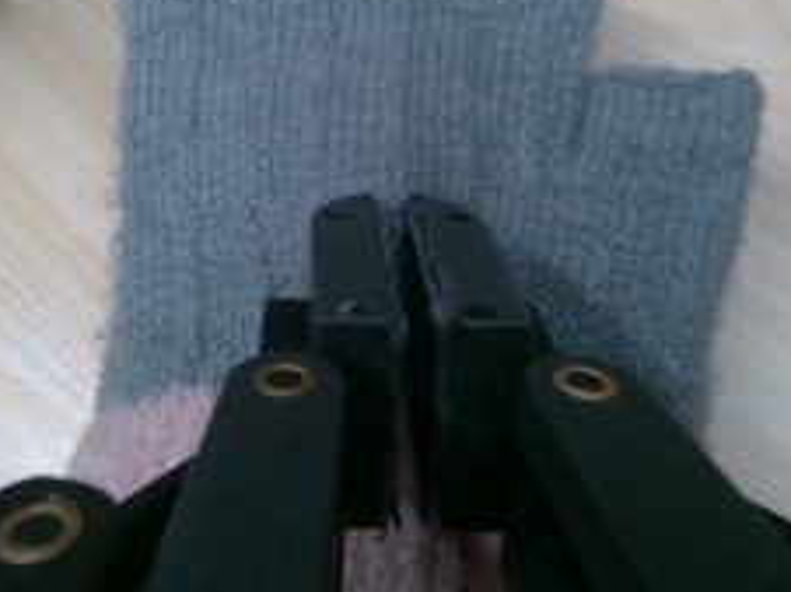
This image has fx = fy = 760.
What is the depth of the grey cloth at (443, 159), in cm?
12.7
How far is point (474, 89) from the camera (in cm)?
13.0
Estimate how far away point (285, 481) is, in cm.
5.7
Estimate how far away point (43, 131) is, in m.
0.190
